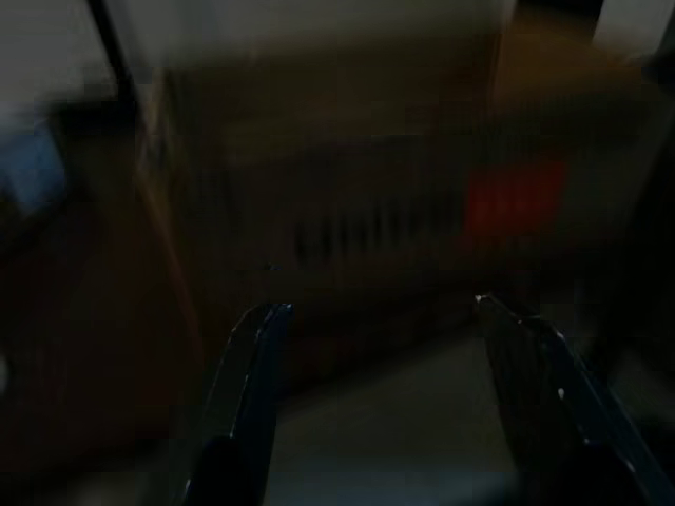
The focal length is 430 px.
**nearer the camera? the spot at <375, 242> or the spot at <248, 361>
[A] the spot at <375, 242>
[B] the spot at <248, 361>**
B

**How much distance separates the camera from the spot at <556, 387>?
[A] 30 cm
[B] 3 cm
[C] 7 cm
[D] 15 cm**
C

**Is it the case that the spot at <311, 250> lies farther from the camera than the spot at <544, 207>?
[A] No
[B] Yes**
A

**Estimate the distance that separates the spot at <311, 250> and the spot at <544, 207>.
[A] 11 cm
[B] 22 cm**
B

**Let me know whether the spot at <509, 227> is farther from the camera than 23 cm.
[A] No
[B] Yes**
B

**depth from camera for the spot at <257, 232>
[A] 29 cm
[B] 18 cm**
A

